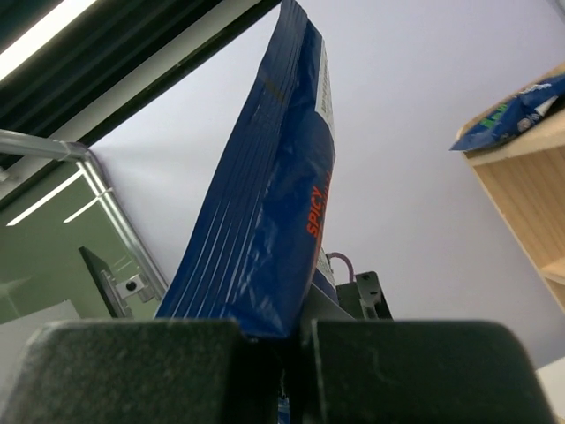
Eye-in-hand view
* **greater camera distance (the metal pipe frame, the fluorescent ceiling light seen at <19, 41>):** The fluorescent ceiling light.
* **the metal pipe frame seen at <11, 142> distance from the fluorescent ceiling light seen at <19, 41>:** 1470 mm.
